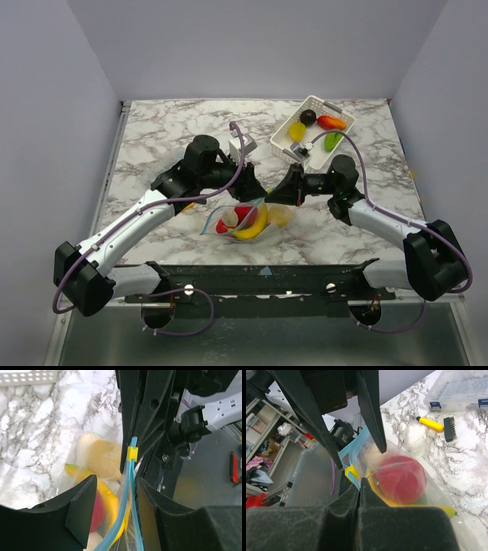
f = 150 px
From where this photo was taken, how far away is pixel 266,488? Roughly is fine.
=> 185 cm
How far from the camera would you say the bit holder @ 449,428 is? Roughly is fine.
=> 37 cm
Depth estimate for the red fruit @ 403,479, please. Roughly is fine.
=> 21 cm
